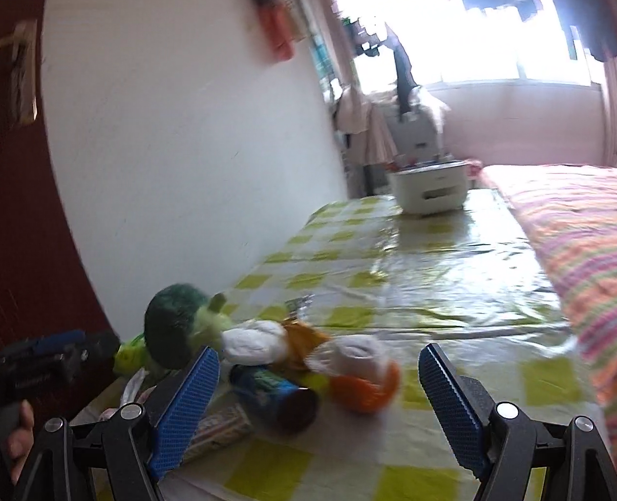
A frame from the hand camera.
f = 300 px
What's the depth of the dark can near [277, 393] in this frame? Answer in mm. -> Roughly 213 mm from the viewpoint.
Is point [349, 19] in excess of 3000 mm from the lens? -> no
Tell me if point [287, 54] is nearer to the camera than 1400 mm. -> yes
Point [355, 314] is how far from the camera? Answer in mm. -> Looks like 375 mm.
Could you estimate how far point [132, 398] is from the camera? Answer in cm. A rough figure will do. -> 22 cm, roughly.
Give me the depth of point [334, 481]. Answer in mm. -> The depth is 165 mm.
